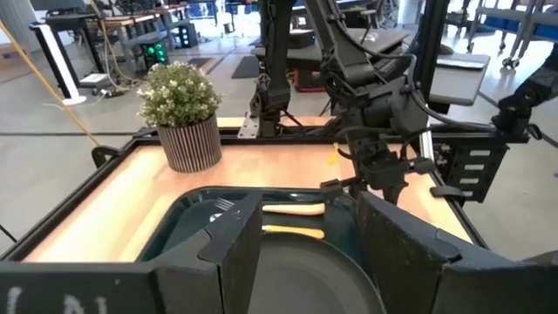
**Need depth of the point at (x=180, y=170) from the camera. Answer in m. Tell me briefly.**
The point at (x=180, y=170) appears at a camera distance of 0.677 metres.

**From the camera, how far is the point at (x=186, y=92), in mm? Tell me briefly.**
The z-distance from the camera to the point at (x=186, y=92) is 572 millimetres.

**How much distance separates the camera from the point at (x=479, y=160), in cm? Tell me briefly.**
The point at (x=479, y=160) sits 74.2 centimetres from the camera.

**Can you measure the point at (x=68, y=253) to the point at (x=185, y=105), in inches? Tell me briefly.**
The distance from the point at (x=68, y=253) to the point at (x=185, y=105) is 13.1 inches.

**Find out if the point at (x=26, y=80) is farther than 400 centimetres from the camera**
Yes.

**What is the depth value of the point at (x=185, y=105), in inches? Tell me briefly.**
Relative to the camera, the point at (x=185, y=105) sits at a depth of 22.7 inches.

